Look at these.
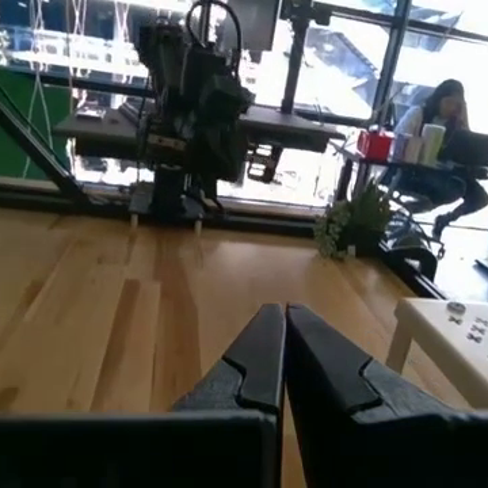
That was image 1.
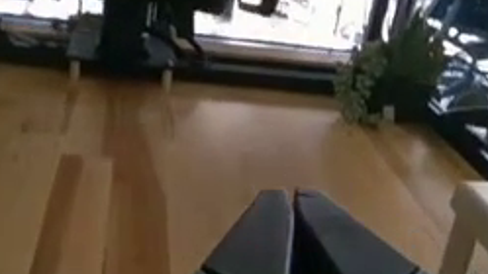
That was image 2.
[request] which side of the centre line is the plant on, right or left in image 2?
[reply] right
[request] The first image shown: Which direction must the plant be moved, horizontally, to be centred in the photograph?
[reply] left
